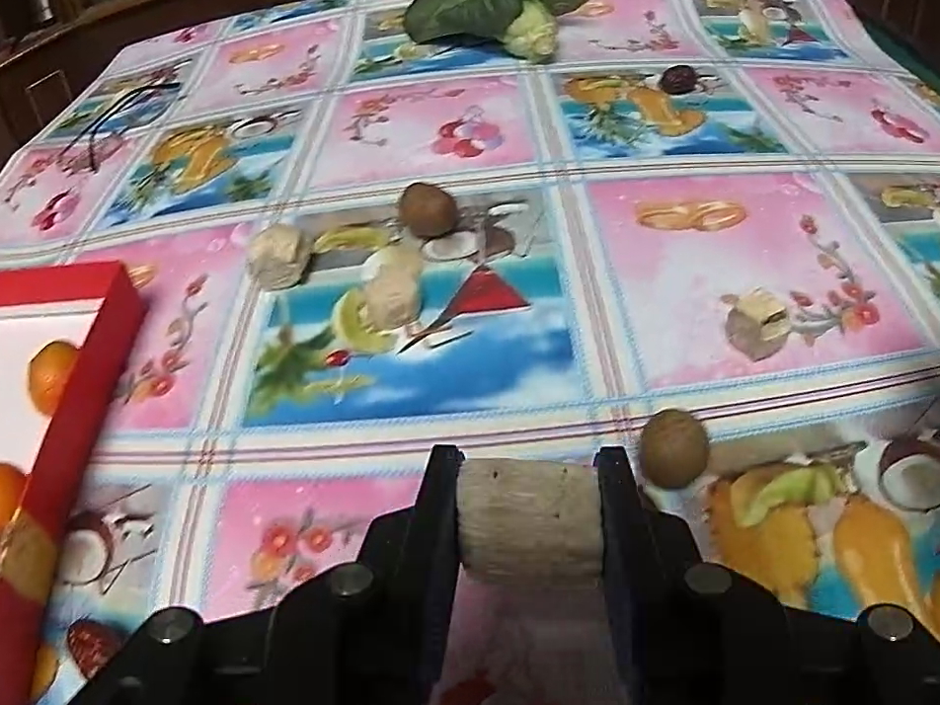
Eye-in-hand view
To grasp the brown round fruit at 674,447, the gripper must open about 2.0 cm.
